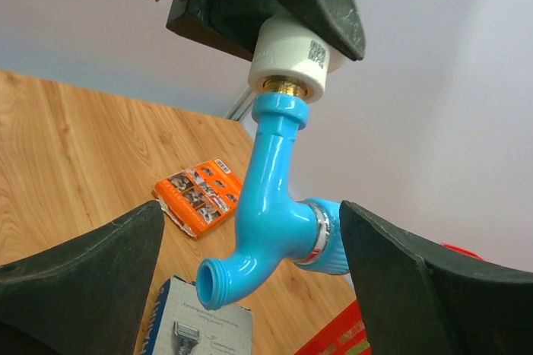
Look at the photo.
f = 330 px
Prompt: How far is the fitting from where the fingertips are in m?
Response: 0.070 m in a straight line.

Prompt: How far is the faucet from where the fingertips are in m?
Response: 0.022 m in a straight line.

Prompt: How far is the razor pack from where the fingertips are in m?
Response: 0.255 m in a straight line.

